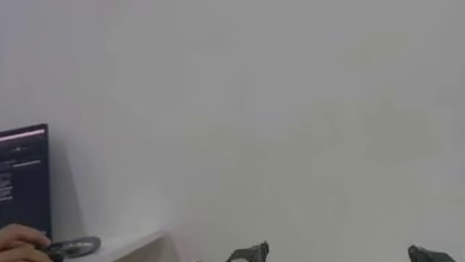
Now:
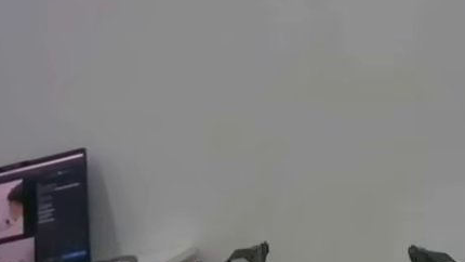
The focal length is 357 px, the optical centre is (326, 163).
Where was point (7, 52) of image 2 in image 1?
out of view
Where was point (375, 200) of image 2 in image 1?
[347, 187]
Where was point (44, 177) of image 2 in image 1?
[2, 152]
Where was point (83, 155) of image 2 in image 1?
[45, 131]
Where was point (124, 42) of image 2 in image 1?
[91, 14]
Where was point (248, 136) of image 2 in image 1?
[220, 118]
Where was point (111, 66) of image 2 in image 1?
[77, 39]
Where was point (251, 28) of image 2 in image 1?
[226, 7]
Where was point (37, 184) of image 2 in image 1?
out of view
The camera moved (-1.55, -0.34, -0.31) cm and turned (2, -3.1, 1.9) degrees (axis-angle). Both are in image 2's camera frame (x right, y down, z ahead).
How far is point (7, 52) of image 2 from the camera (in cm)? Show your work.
Match in image 1: out of view, so can't triangulate
Depth by eye ≈ 76.7 cm
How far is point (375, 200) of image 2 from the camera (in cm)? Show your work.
Match in image 1: (347, 187)
Lens distortion: small
Corrected for the turn = (347, 187) rotated by (-2, 3.1, -1.9) degrees = (368, 199)
Shift in x = 368 - 375 = -7 px, too small to triangulate
Depth by eye ≈ 67.6 cm
